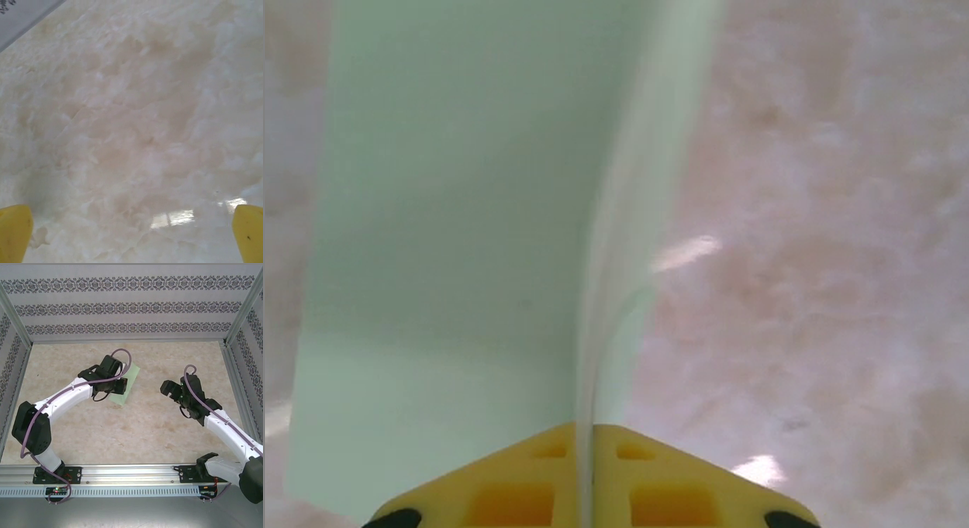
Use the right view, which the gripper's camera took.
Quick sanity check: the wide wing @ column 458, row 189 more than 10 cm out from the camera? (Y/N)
Y
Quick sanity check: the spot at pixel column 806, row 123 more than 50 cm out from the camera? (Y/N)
N
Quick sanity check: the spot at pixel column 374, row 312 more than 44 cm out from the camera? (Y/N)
N
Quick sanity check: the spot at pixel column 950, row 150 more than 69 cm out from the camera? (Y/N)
N
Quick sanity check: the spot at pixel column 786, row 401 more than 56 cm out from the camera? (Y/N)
N
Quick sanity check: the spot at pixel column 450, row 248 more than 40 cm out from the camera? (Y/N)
N
